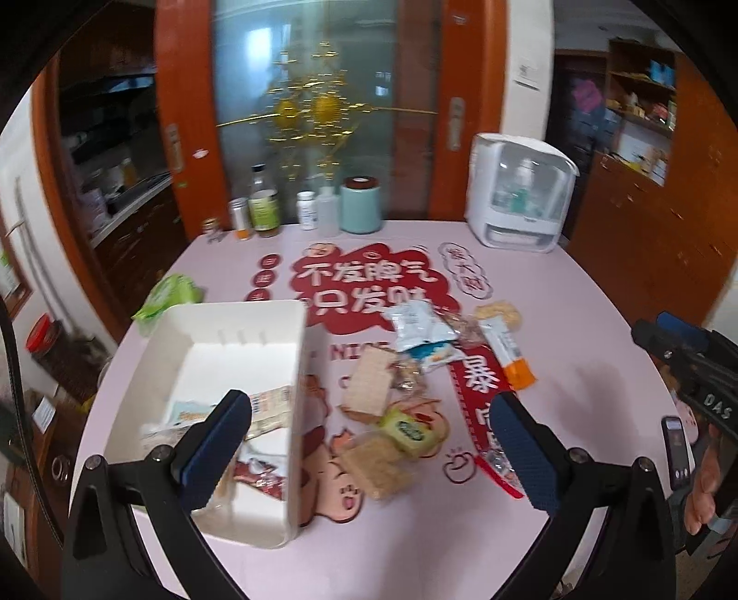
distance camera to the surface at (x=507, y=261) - 25.3in
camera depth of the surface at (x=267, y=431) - 12.5in
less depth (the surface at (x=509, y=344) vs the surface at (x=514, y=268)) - The surface at (x=509, y=344)
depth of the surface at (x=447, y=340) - 16.3in
